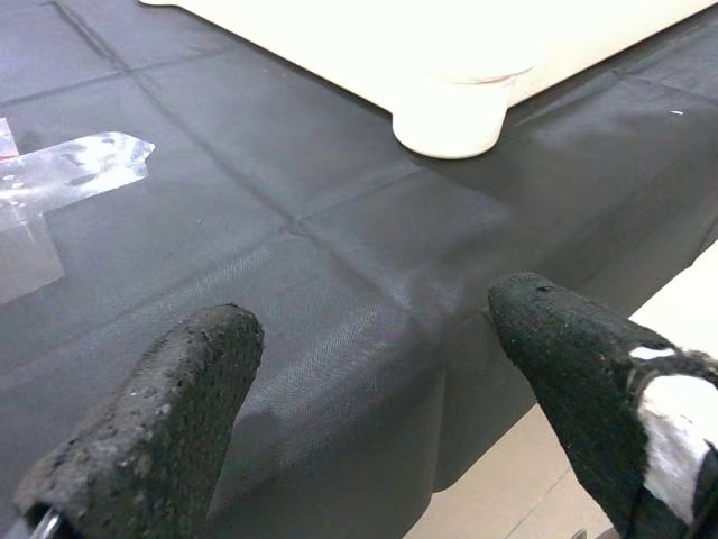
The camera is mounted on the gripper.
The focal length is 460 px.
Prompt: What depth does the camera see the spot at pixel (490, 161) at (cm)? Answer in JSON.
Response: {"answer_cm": 22.0}

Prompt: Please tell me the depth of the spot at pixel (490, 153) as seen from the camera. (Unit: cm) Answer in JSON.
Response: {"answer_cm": 22.4}

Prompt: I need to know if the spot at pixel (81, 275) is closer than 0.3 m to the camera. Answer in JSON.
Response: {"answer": true}

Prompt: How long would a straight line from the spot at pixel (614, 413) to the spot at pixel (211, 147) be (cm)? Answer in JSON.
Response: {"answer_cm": 22.1}

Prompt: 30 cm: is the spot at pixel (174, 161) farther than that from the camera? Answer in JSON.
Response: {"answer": false}

